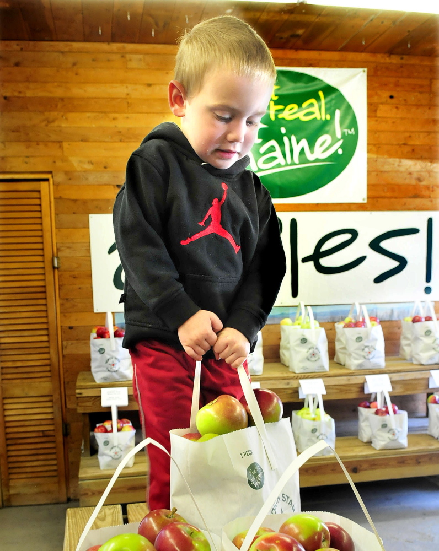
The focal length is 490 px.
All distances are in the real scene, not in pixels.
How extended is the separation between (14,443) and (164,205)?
2.45 metres

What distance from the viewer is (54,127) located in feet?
9.20

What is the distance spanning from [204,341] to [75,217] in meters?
2.15

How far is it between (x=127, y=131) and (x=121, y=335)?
117cm

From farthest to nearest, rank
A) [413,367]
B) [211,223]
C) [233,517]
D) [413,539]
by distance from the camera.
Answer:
1. [413,367]
2. [413,539]
3. [211,223]
4. [233,517]

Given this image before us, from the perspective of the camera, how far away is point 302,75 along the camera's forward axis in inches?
118

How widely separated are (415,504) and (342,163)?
2029mm

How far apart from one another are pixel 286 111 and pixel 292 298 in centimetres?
114

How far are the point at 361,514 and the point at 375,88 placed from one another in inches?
99.2

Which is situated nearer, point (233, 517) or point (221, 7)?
point (233, 517)

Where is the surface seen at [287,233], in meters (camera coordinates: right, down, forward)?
(0.42, -0.26, 3.02)

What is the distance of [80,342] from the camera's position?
2.87 m

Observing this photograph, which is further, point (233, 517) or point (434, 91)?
point (434, 91)

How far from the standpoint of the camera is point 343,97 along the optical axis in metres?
3.06

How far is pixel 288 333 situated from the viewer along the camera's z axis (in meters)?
2.82

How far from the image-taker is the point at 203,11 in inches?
102

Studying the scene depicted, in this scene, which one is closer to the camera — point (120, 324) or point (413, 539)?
point (413, 539)

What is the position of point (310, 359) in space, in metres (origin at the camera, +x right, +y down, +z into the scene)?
(0.50, 0.47, 2.73)

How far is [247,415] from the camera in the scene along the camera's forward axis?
89 centimetres

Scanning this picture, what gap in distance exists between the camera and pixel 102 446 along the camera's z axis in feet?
8.17

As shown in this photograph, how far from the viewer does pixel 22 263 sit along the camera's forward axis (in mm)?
2842

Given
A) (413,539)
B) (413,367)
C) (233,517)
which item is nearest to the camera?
(233,517)

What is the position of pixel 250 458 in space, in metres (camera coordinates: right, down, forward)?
(0.05, 0.30, 0.80)
